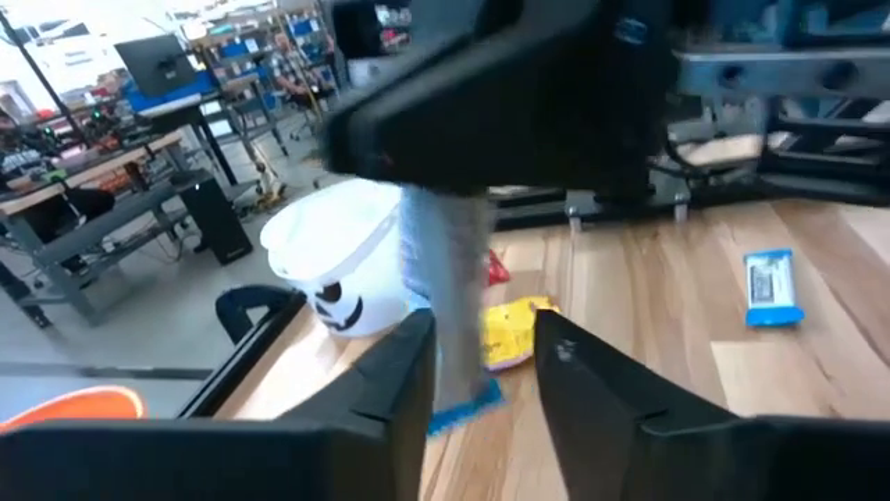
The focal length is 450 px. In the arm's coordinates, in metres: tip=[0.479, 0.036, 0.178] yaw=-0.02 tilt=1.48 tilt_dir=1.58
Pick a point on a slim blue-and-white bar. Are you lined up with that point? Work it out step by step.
Slim blue-and-white bar: at (449, 279)
Where the gripper would land if lowered vertically: (489, 333)
Error right in the image ≈ -0.006 m
Error up in the image ≈ 0.008 m
Image right, in the arm's axes = (cos(yaw), sin(yaw)) = (cos(-0.02), sin(-0.02)) = (1.000, -0.020)
Image up, in the arm's axes = (-sin(yaw), cos(yaw)) = (0.020, 1.000)
Move = error right * image right + error up * image up = -0.006 * (1.000, -0.020) + 0.008 * (0.020, 1.000) = (-0.006, 0.008) m
New position = tip + move = (0.479, 0.036) + (-0.006, 0.008) = (0.473, 0.044) m
Distance to move = sqrt((-0.006)^2 + 0.008^2) = 0.010 m
Lined up (within 0.02 m)? 0.010 < 0.02, so yes
